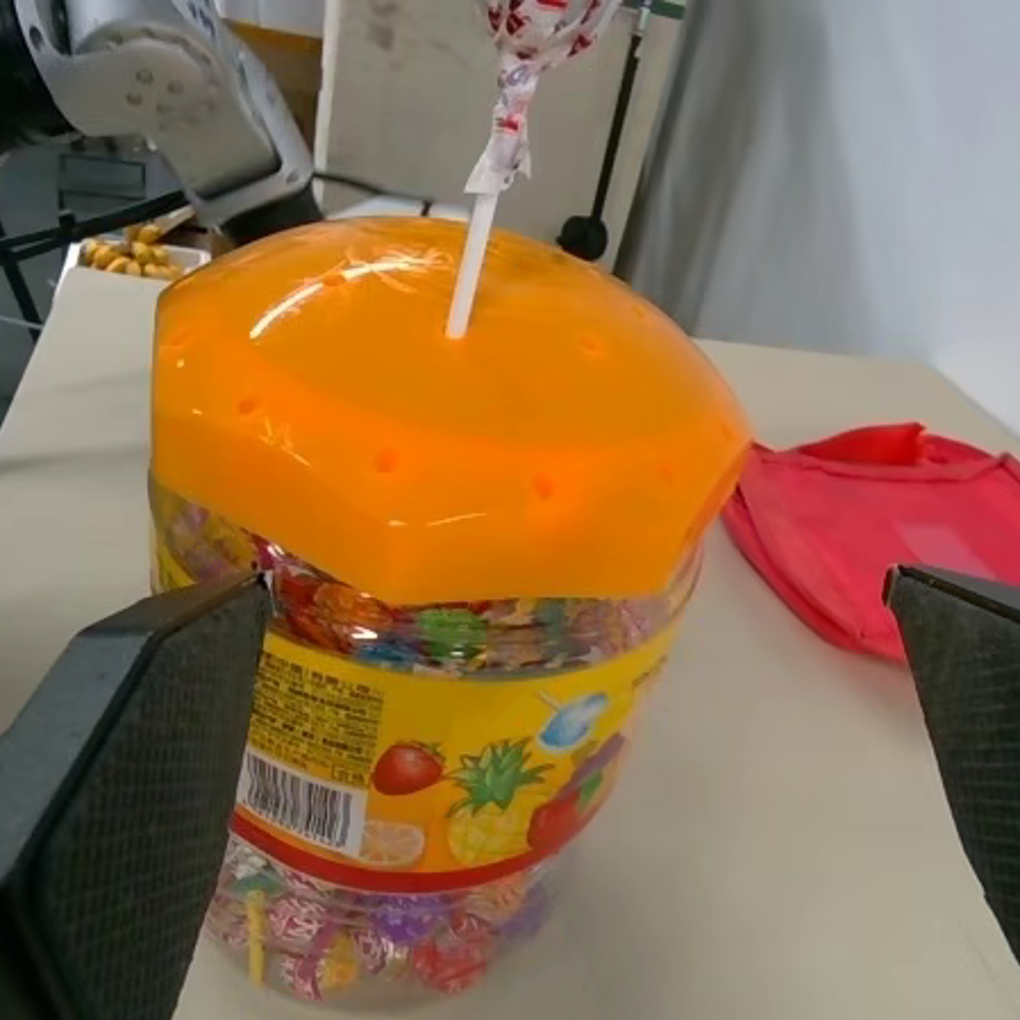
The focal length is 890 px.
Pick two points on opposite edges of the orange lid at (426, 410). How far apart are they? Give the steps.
Physical size ≈ 12.9 cm
Edge pixels: (155, 410), (739, 410)
Size in pixels = 739 - 155 = 584 px
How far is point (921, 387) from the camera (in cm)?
83.6
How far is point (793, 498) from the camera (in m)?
0.535
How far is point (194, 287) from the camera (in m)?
0.187
